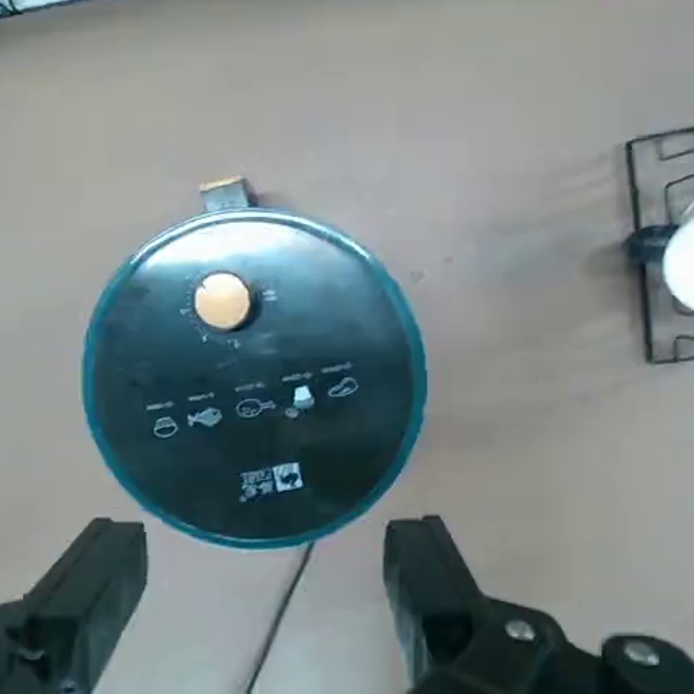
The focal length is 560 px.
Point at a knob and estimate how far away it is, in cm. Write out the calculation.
Location: (221, 295)
Edge pixels: (202, 280), (244, 322)
Span in the image = √((244 − 202)² + (322 − 280)²) = 59 px
Real span ≈ 3.3 cm
Depth = focal length × real span ÷ span in the image = 560 × 3.3 ÷ 59 = 31.3 cm
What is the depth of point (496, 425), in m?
0.595
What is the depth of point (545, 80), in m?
0.550
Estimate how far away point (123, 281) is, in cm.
33.3
